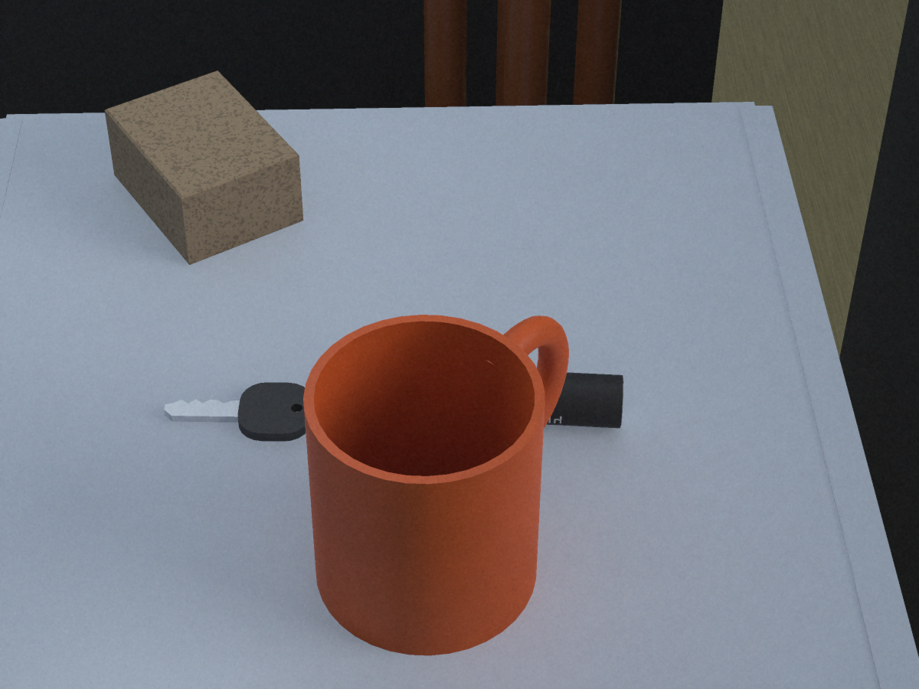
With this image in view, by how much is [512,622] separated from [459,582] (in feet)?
0.124

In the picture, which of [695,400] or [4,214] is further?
[4,214]

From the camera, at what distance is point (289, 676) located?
0.574 meters

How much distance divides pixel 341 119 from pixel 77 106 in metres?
0.663

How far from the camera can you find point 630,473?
63.6 cm

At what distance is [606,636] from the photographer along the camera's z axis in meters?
0.585

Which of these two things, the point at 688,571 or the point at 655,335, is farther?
the point at 655,335

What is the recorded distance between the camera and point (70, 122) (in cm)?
78.0

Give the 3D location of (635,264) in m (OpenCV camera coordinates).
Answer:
(0.066, -0.030, 0.715)

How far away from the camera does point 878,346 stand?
4.857 feet

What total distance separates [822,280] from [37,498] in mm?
1939

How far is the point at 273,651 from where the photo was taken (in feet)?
1.904

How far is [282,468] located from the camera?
25.08 inches

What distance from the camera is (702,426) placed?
2.140 feet

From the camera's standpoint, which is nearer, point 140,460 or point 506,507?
point 506,507

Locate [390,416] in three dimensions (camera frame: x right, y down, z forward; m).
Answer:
(-0.022, 0.023, 0.602)

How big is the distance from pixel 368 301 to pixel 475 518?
175 millimetres
